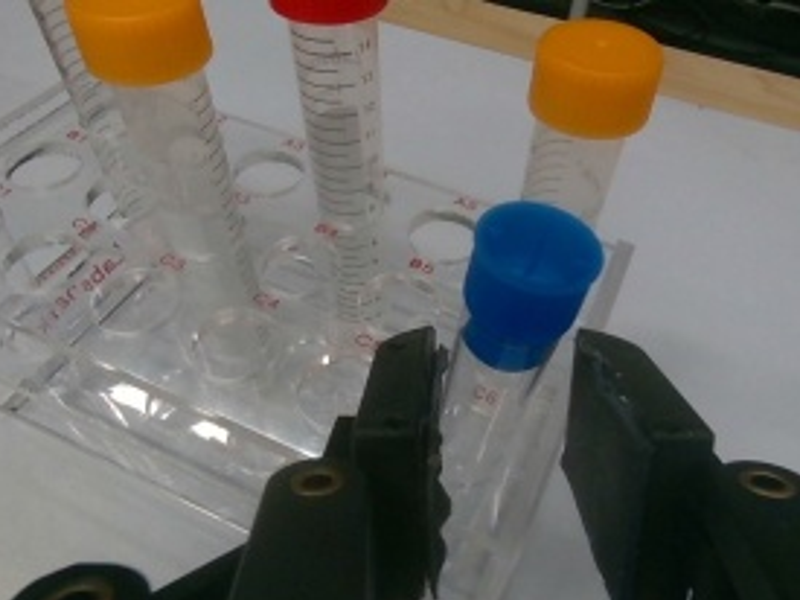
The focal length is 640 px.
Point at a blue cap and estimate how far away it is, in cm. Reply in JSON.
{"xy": [533, 269], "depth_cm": 6.3}
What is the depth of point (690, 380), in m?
0.213
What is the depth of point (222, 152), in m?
0.124
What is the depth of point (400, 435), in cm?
7.2
